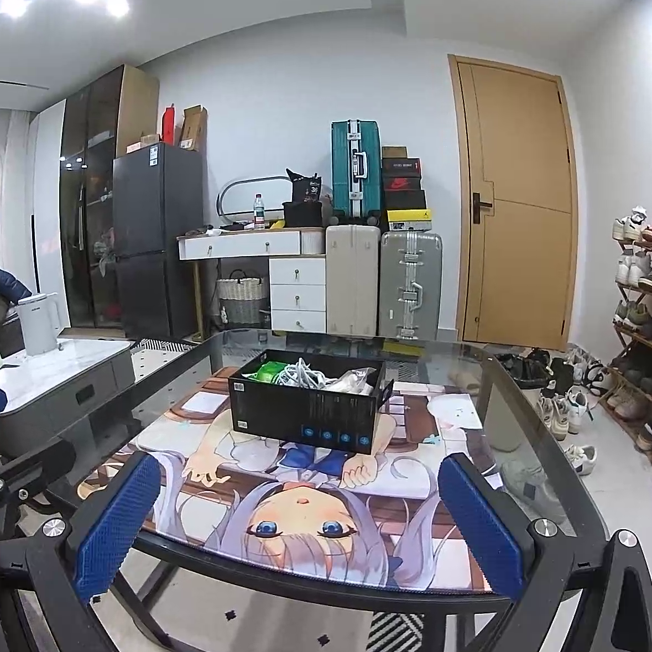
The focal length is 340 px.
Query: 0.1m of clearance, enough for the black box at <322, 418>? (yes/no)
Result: No.
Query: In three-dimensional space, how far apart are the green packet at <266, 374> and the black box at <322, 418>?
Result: 0.095m.
